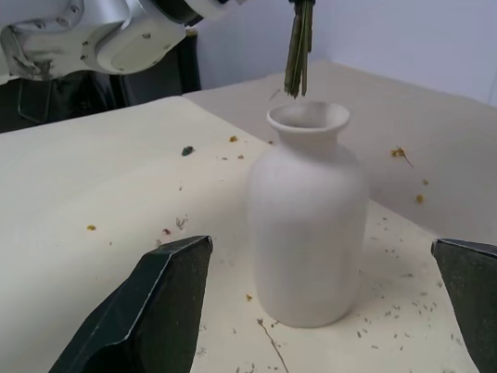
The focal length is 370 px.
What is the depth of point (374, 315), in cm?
26.0
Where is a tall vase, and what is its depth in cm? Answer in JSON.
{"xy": [308, 184], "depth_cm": 19.7}
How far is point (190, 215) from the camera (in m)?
0.363
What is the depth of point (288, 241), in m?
0.211
